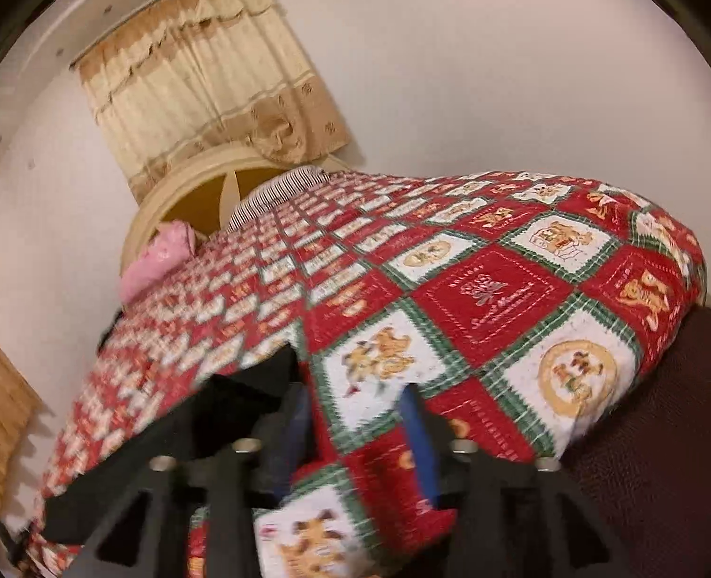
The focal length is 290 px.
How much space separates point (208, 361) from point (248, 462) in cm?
34.5

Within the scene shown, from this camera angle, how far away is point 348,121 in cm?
172.1

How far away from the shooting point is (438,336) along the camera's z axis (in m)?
0.184

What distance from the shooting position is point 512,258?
211mm

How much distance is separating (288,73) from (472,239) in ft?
6.169

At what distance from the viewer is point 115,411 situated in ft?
1.438

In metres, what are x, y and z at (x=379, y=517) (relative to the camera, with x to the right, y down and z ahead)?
(0.012, 0.111, 0.109)

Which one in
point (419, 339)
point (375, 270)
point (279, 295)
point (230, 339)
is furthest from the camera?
point (279, 295)

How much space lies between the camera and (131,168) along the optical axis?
4.569 ft

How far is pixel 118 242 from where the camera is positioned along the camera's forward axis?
1558 millimetres

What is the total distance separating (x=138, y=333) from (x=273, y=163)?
1.301 meters

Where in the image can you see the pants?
(184,437)

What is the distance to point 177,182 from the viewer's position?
5.052 feet

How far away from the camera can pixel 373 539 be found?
0.332ft

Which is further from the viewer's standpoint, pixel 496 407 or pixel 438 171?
pixel 438 171

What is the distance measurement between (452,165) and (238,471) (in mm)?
2072

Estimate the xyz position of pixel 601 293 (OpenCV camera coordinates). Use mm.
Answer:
(161, -1, 140)

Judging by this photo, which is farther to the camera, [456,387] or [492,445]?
[456,387]
